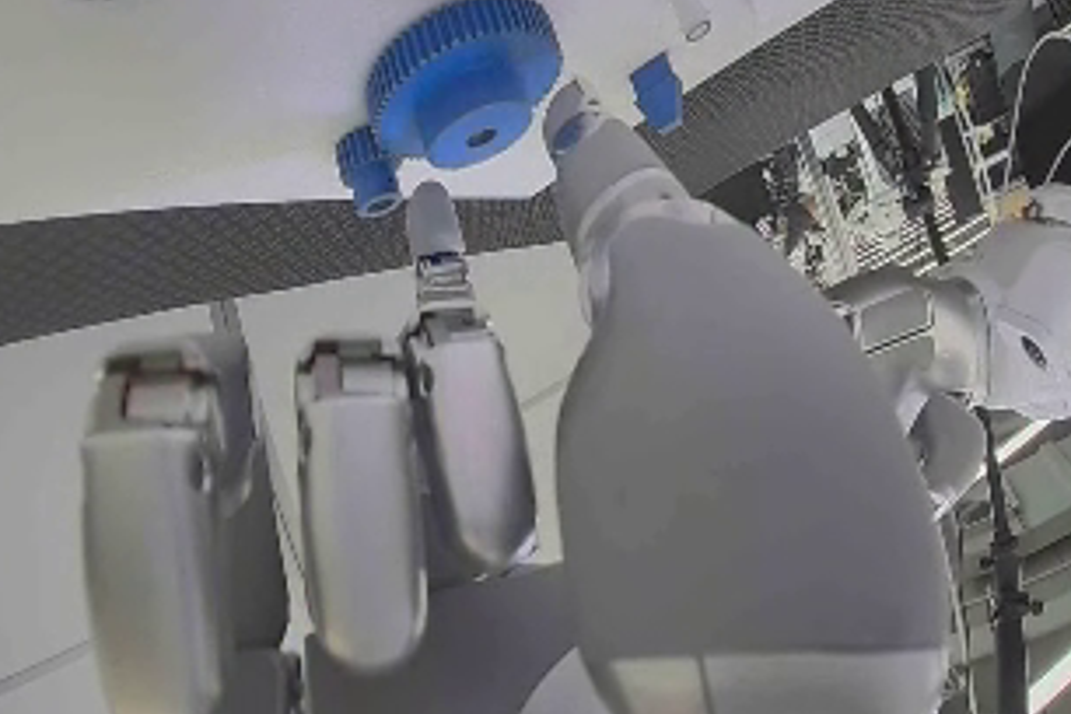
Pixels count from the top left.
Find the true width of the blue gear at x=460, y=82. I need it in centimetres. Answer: 5.8
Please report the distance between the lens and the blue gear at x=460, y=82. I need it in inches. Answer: 5.0
